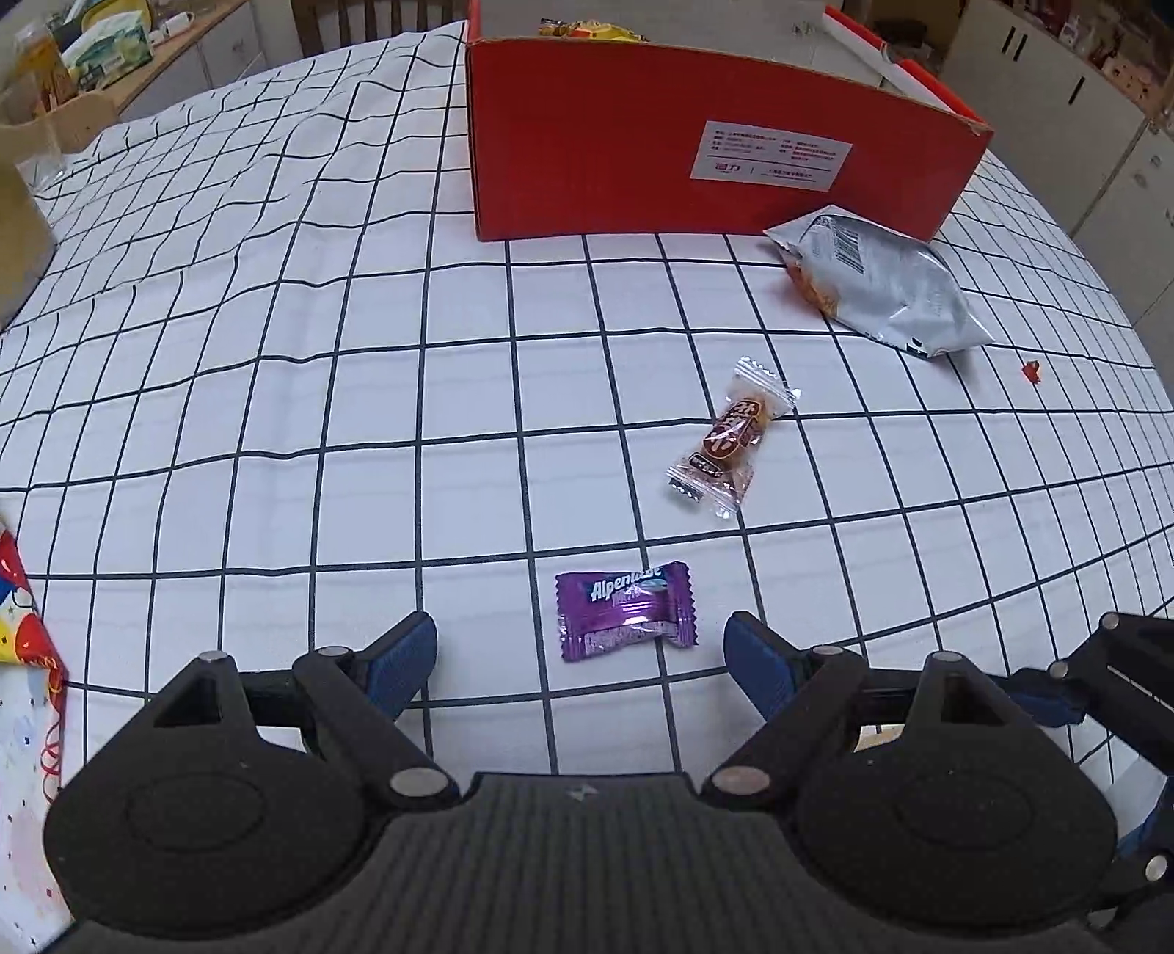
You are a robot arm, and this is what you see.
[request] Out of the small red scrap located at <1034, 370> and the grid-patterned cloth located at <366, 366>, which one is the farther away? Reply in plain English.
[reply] The small red scrap, by depth.
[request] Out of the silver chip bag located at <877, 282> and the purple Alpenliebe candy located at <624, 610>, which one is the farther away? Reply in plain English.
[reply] The silver chip bag, by depth.
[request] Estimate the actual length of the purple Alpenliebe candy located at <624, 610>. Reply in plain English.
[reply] 4.4 centimeters, roughly.
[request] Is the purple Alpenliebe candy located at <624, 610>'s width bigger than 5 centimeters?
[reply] no
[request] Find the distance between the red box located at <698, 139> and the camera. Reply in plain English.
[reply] It's roughly 20.4 centimeters from the lens.
